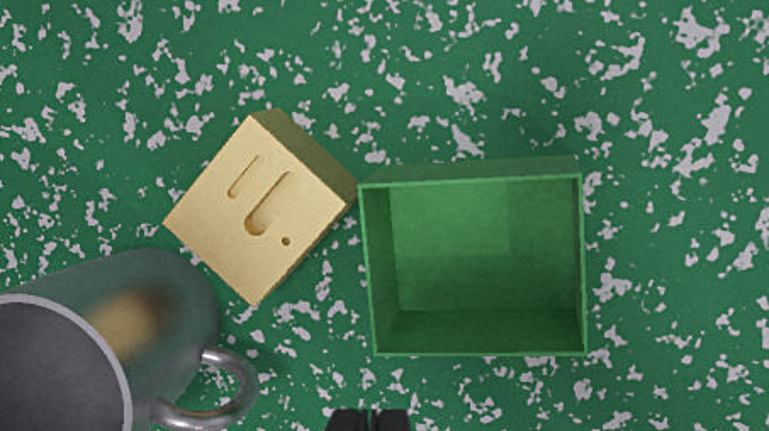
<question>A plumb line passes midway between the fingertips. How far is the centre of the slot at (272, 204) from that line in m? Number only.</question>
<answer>0.083</answer>
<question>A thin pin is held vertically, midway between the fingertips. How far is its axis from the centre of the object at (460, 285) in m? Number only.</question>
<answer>0.012</answer>
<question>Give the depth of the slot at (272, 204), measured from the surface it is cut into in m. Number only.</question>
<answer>0.010</answer>
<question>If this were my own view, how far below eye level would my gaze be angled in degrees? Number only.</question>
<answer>72</answer>
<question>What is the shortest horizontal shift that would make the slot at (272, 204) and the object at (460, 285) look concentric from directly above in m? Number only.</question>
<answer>0.095</answer>
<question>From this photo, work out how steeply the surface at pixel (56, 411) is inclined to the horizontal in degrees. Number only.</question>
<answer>86</answer>
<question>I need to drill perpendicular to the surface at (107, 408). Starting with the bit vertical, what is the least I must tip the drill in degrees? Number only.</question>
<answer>85</answer>
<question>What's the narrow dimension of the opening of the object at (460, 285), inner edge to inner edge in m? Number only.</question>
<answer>0.073</answer>
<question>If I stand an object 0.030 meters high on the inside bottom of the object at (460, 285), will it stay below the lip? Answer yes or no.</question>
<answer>yes</answer>
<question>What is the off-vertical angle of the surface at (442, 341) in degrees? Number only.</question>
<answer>0</answer>
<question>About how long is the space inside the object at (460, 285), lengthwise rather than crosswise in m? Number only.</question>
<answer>0.088</answer>
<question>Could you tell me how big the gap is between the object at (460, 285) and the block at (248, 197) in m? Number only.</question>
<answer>0.010</answer>
